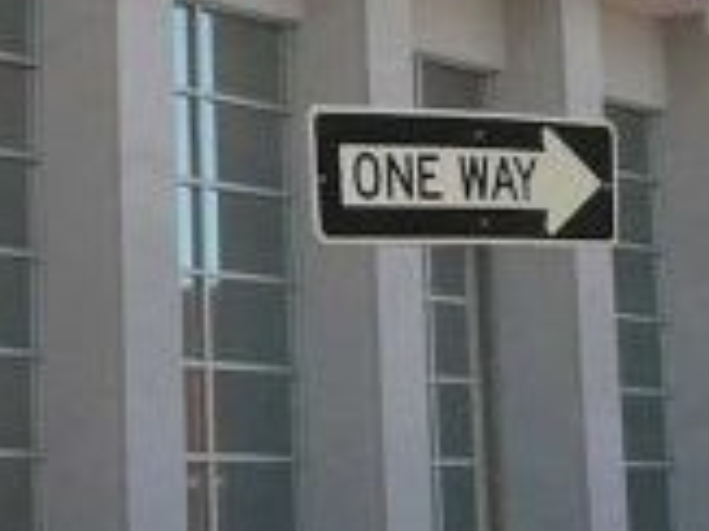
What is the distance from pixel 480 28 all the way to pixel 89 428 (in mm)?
6728

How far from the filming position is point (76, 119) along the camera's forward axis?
52.4 ft

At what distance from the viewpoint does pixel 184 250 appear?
1744 cm

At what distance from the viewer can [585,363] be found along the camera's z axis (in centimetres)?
2024

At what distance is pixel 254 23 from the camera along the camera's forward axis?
1850cm

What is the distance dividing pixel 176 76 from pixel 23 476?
11.2ft

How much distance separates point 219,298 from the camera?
17704mm

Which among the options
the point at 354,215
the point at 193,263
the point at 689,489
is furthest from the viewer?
the point at 689,489

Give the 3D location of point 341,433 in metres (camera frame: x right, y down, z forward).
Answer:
(-0.10, 1.23, 17.69)

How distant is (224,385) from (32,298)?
2.10 meters

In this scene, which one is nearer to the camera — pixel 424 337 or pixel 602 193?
pixel 602 193

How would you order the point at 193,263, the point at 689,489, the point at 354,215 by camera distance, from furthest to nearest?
the point at 689,489 → the point at 193,263 → the point at 354,215

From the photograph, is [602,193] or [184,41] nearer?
[602,193]

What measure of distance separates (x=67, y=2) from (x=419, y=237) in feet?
35.5

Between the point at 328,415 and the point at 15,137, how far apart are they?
3.31 m

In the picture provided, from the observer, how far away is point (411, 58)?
18664mm

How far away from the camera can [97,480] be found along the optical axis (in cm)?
1539

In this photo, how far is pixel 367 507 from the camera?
17.5m

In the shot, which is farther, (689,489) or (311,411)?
(689,489)

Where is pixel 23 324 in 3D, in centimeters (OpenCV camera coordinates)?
(-223, 40, 1602)

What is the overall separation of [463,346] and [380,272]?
291cm

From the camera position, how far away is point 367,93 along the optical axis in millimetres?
18023

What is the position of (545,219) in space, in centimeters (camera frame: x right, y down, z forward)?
(47, -11, 593)
